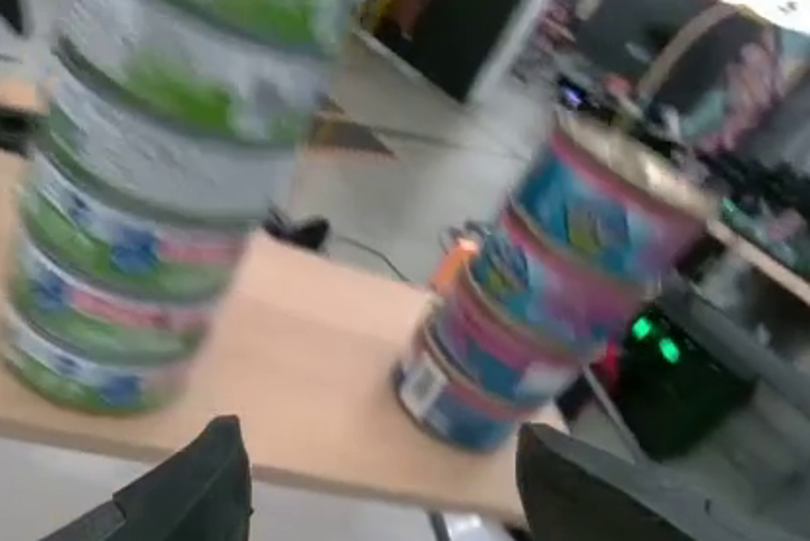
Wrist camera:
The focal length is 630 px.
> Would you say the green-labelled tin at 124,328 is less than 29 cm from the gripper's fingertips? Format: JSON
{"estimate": true}
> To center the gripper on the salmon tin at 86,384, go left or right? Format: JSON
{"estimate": "left"}
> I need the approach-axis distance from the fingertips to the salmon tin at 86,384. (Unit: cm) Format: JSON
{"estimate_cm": 12}
